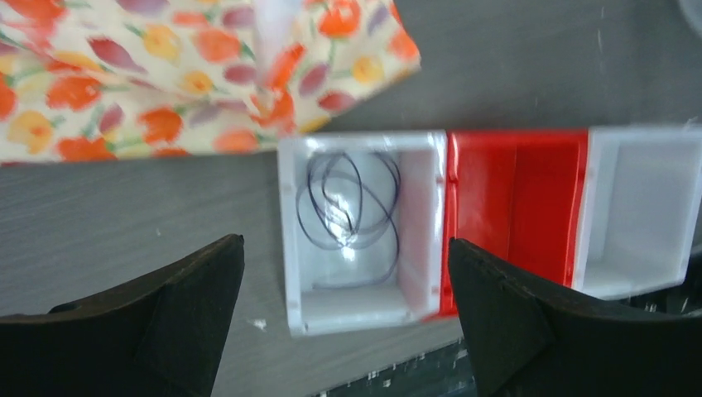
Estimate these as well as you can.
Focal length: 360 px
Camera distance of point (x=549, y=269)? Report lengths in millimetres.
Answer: ~322mm.
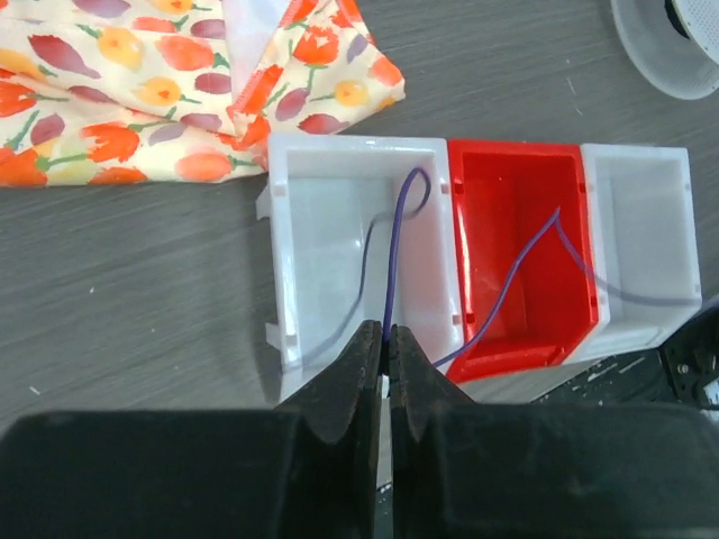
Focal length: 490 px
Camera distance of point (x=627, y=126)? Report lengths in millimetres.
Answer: ~490mm.
